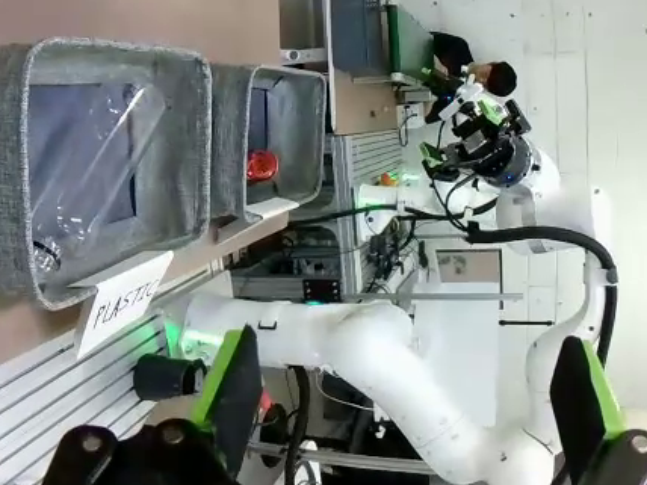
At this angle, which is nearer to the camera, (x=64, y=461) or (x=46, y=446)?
(x=64, y=461)

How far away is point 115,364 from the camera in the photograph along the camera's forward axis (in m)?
0.810

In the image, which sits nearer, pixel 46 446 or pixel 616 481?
pixel 616 481

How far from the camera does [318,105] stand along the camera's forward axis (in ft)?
3.133

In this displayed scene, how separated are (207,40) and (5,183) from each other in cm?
48.5

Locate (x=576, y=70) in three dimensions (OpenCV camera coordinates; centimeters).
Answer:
(163.1, -111.3, 316.9)

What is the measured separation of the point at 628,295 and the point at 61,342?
3.656 m

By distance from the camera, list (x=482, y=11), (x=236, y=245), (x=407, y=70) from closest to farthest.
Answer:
(x=236, y=245)
(x=407, y=70)
(x=482, y=11)

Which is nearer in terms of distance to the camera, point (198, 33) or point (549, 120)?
point (198, 33)

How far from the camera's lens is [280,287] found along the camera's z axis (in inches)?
85.53

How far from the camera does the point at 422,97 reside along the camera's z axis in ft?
9.792

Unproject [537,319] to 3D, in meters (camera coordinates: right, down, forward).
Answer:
(1.511, 0.563, 3.677)

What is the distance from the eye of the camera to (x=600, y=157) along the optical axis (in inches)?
127.97

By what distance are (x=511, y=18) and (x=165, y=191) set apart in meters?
3.271

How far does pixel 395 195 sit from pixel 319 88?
1.161m

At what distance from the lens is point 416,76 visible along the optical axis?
2.183 metres

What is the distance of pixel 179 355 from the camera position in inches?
36.96

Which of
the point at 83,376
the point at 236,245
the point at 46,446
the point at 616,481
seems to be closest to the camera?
the point at 616,481

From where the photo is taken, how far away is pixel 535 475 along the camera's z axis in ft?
2.369

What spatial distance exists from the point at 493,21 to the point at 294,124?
287.6 centimetres

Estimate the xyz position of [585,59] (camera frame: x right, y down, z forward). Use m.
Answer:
(1.684, -1.178, 3.124)

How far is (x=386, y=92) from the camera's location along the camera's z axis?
2461 mm

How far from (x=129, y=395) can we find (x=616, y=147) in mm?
3349
